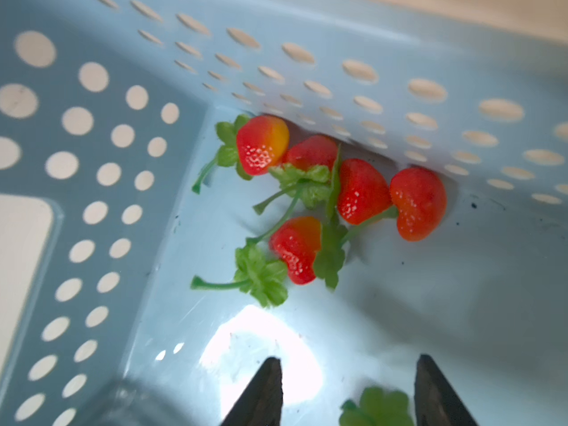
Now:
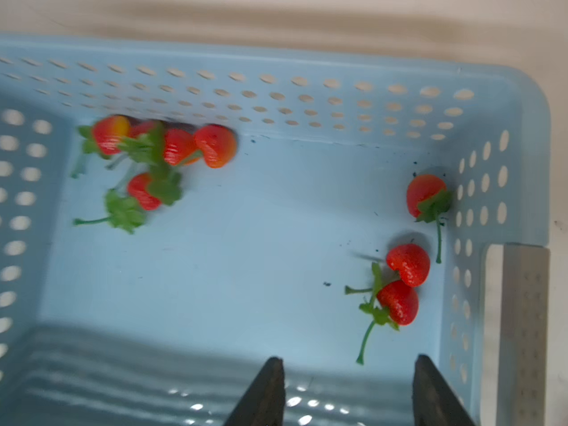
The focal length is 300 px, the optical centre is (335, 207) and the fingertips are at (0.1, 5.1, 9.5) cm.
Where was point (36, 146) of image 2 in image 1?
[156, 140]
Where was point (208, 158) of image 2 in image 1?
[403, 223]
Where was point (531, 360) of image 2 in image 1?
out of view
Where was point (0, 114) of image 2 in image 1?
[120, 92]
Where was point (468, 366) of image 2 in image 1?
out of view
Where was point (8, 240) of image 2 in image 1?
[100, 273]
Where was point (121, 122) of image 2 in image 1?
[280, 132]
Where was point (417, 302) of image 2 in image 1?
out of view
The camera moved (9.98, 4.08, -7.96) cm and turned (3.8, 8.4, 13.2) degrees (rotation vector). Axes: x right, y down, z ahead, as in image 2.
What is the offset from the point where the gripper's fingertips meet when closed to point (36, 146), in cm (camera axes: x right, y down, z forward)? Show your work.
Match in image 1: (156, 140)
Lens distortion: small
With the camera's turn undone = (156, 140) rotated by (-3.8, -8.4, -13.2) degrees = (83, 206)
Disparity in y = 206 - 146 = 60 px
Pixels from centre = 206 - 207 = -1 px
Depth = (focal length * move down - pixels from centre * move ahead) / disparity = (300 * 4.08 - (-1) * (-7.96)) / 60 = (1224 - 7.96) / 60 = 1216.04 / 60 = 20.3 cm
Right of the camera ~ -20.3 cm
Down from the camera ~ -3.9 cm
From the fingertips = (right, down, depth) - fingertips = (-20.3, -3.9, 20.3) - (0.1, 5.1, 9.5) = (-20.4, -9.0, 10.8) cm
Between the fingers? no
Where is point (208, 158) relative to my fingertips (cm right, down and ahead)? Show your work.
Match in image 1: (403, 223)
Lens distortion: small
With the camera's turn undone = (403, 223) rotated by (-3.8, -8.4, -13.2) degrees = (363, 232)
Disparity in x = 363 - 208 = 155 px
Pixels from centre = 363 - 335 = 28 px
Depth = (focal length * move right - pixels from centre * move ahead) / disparity = (300 * 9.98 - 28 * (-7.96)) / 155 = (2994 - (-222.88)) / 155 = 3216.88 / 155 = 20.8 cm
Right of the camera ~ -8.8 cm
Down from the camera ~ -3.1 cm
From the fingertips = (right, down, depth) - fingertips = (-8.8, -3.1, 20.8) - (0.1, 5.1, 9.5) = (-8.9, -8.2, 11.3) cm
Between the fingers? no
